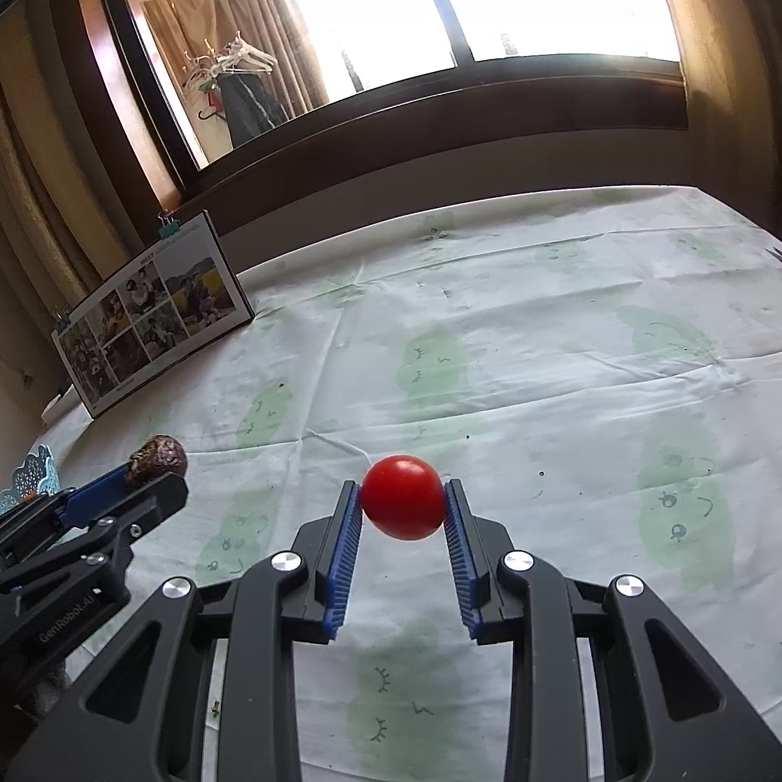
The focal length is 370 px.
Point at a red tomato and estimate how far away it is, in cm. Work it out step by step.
Pixel: (403, 498)
Edge pixels: (361, 497), (444, 497)
Size in pixels = 444 - 361 = 83 px
Physical size ≈ 2.6 cm
Distance = focal length · physical size / size in pixels = 370 · 2.6 / 83 = 11.6 cm
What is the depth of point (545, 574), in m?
0.071
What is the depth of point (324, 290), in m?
0.365
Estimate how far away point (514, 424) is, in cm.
17.7
